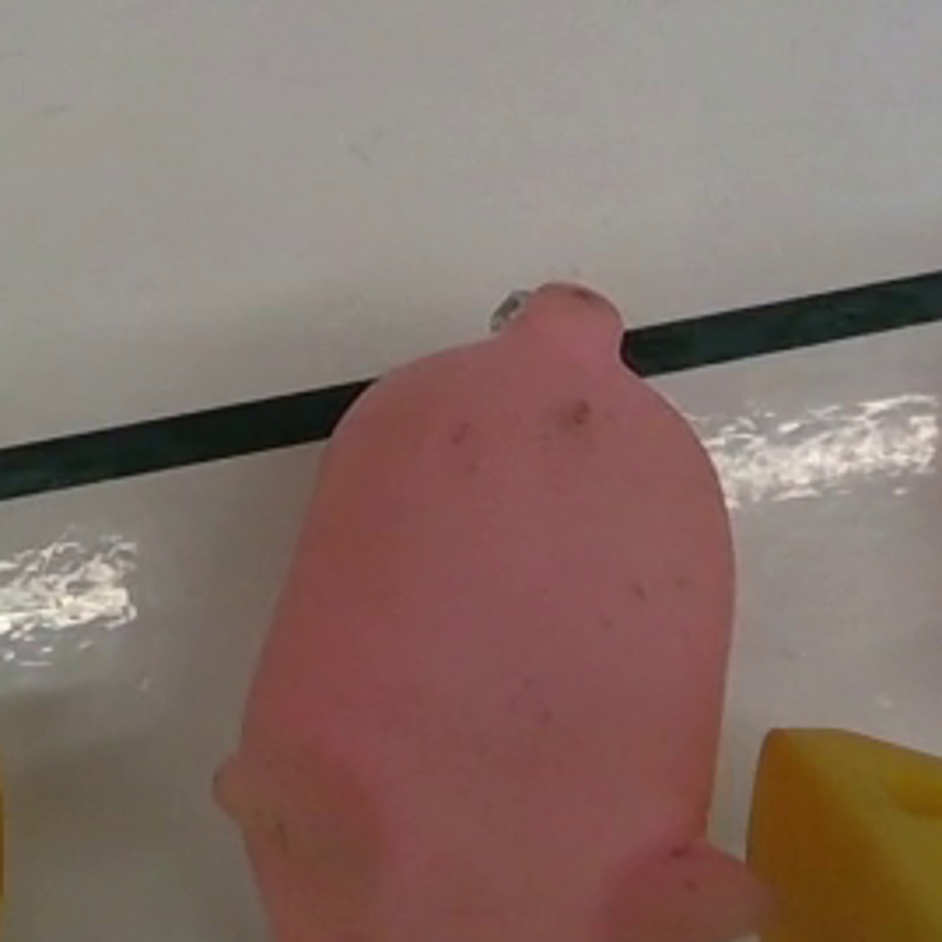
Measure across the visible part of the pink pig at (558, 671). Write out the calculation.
Actual size ~ 3.0 cm
Edges: (249, 699), (726, 656)
Size in the image = sqrt((726 - 249)**2 + (699 - 656)**2) = 479 px
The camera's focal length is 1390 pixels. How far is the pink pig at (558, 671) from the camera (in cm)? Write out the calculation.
Distance = focal length * actual size / size in the image = 1390 * 3.0 / 479 = 8.7 cm
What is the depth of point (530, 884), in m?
0.08
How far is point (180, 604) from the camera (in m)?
0.11
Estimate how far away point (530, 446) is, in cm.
8.5
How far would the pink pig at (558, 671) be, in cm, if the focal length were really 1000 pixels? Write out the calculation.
Distance = focal length * actual size / size in the image = 1000 * 3.0 / 479 = 6.3 cm
